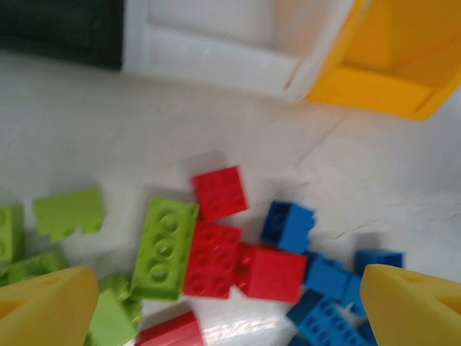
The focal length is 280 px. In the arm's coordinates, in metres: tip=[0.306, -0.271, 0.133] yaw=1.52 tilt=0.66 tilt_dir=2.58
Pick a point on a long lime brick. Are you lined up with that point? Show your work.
Long lime brick: pixel (159, 274)
Where the gripper would land, going straight down: (174, 244)
Error right in the image ≈ -0.009 m
Error up in the image ≈ -0.019 m
Image right, in the arm's axes = (cos(yaw), sin(yaw)) = (cos(1.52), sin(1.52)) = (0.051, 0.999)
Image up, in the arm's axes = (-sin(yaw), cos(yaw)) = (-0.999, 0.051)
Move = error right × image right + error up × image up = -0.009 × (0.051, 0.999) + (-0.019) × (-0.999, 0.051) = (0.019, -0.010) m
Target = tip + move = (0.306, -0.271) + (0.019, -0.010) = (0.325, -0.281) m
Length of the move = √(0.019² + (-0.010)²) = 0.021 m
Lined up (within 0.02 m)? 0.021 ≥ 0.02, so no
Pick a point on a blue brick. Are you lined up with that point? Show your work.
Blue brick: pixel (327, 277)
Where the gripper would land, going straight down: (174, 244)
Error right in the image ≈ 0.102 m
Error up in the image ≈ -0.026 m
Image right, in the arm's axes = (cos(yaw), sin(yaw)) = (cos(1.52), sin(1.52)) = (0.051, 0.999)
Image up, in the arm's axes = (-sin(yaw), cos(yaw)) = (-0.999, 0.051)
Move = error right × image right + error up × image up = 0.102 × (0.051, 0.999) + (-0.026) × (-0.999, 0.051) = (0.031, 0.101) m
Target = tip + move = (0.306, -0.271) + (0.031, 0.101) = (0.337, -0.170) m
Length of the move = √(0.031² + 0.101²) = 0.106 m
Lined up (within 0.02 m)? 0.106 ≥ 0.02, so no
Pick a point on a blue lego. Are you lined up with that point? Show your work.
Blue lego: pixel (289, 223)
Where the gripper would land, going straight down: (174, 244)
Error right in the image ≈ 0.072 m
Error up in the image ≈ 0.012 m
Image right, in the arm's axes = (cos(yaw), sin(yaw)) = (cos(1.52), sin(1.52)) = (0.051, 0.999)
Image up, in the arm's axes = (-sin(yaw), cos(yaw)) = (-0.999, 0.051)
Move = error right × image right + error up × image up = 0.072 × (0.051, 0.999) + 0.012 × (-0.999, 0.051) = (-0.008, 0.073) m
Target = tip + move = (0.306, -0.271) + (-0.008, 0.073) = (0.298, -0.198) m
Length of the move = √((-0.008)² + 0.073²) = 0.073 m
Lined up (within 0.02 m)? 0.073 ≥ 0.02, so no
